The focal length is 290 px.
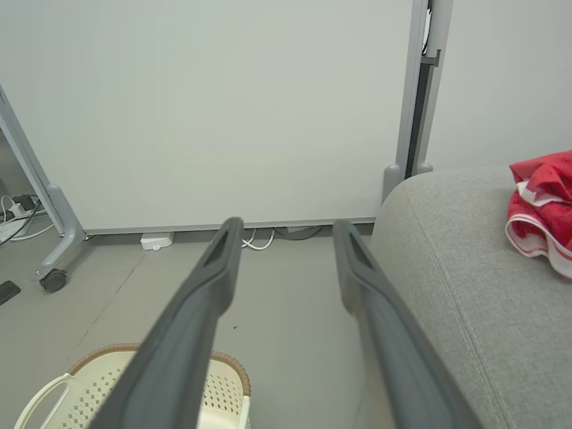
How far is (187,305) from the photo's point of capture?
0.07 metres

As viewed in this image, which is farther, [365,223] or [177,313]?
[365,223]

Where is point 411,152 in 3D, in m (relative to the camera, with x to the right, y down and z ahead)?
(0.316, -0.158, 0.725)

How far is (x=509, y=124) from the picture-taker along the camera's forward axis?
25.67 inches

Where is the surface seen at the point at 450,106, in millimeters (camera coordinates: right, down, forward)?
(371, -245, 643)

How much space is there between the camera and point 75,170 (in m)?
0.79

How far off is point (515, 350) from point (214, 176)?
2.309 feet

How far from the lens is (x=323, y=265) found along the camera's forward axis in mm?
792

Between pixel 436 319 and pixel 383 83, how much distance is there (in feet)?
1.74

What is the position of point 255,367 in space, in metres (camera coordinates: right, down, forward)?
(-0.060, 0.300, 0.570)

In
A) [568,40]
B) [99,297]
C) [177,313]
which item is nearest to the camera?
[177,313]

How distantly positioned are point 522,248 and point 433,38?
1.644 ft

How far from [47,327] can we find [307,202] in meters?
0.72

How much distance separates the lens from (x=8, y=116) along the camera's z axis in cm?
70.8

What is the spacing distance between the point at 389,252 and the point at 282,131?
1.362ft

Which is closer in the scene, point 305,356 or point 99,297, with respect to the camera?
point 305,356

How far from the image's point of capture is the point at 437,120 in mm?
664

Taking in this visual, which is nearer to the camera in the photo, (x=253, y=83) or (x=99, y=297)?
(x=253, y=83)

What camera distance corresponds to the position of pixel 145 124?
0.71 m

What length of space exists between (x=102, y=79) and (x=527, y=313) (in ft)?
2.76

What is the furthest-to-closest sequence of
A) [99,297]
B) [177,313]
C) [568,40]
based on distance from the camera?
[99,297], [568,40], [177,313]

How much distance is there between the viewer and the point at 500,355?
8.28 inches

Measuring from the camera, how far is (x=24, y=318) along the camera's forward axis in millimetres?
724
